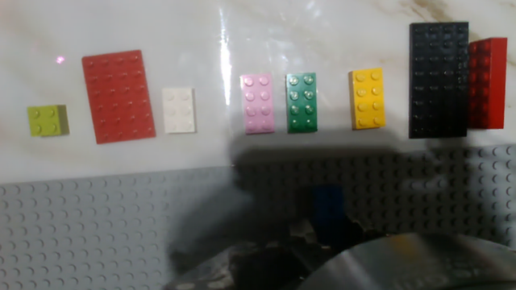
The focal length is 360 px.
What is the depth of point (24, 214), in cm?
20.3
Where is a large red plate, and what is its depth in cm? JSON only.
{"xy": [118, 96], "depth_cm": 19.7}
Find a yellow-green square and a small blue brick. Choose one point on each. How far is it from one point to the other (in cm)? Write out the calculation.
Yellow-green square: pixel (47, 121), depth ≈ 19.1 cm
Small blue brick: pixel (328, 205), depth ≈ 20.6 cm
Offset across the image ≈ 15.7 cm
Depth offset = 20.6 − 19.1 = 1.5 cm
Total distance = √(offset across the image² + depth offset²) = √(15.7² + 1.5²) = 15.8 cm
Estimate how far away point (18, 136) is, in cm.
20.0
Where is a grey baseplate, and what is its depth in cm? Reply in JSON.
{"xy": [96, 234], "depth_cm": 20.6}
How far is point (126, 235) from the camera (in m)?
0.206
